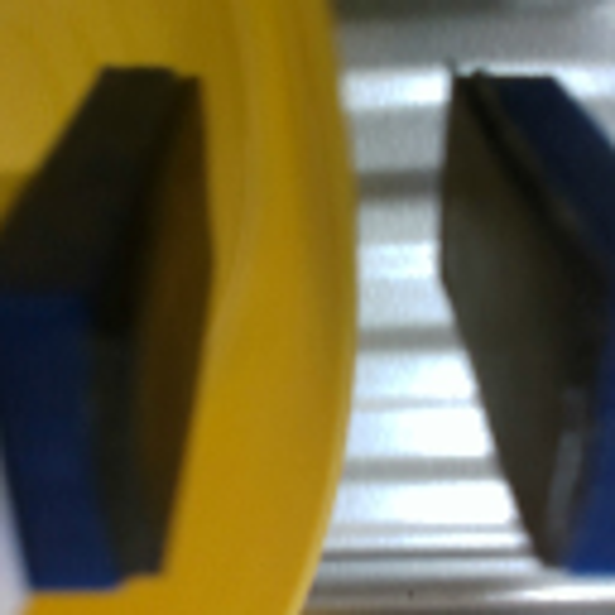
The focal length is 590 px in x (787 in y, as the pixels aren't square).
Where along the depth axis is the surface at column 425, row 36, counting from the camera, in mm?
179

